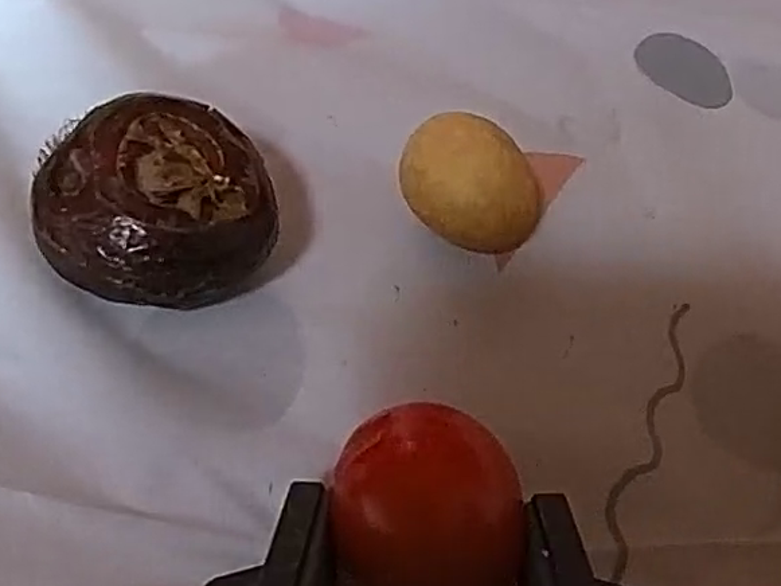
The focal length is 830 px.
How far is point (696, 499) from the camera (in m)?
0.134
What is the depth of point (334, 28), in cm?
20.7
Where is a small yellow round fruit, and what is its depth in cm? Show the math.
Position in the image: (471, 182)
Edge pixels: (415, 129), (527, 241)
Apparent size = √((527 - 415)² + (241 - 129)²) = 158 px
True size ≈ 3.1 cm
Depth = focal length · true size / apparent size = 830 · 3.1 / 158 = 16.3 cm
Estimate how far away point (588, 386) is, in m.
0.147
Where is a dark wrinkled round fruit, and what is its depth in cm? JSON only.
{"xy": [157, 202], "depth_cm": 13.2}
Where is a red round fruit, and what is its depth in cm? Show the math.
Position in the image: (426, 524)
Edge pixels: (330, 510), (522, 510)
Apparent size = 522 - 330 = 192 px
True size ≈ 2.6 cm
Depth = focal length · true size / apparent size = 830 · 2.6 / 192 = 11.2 cm
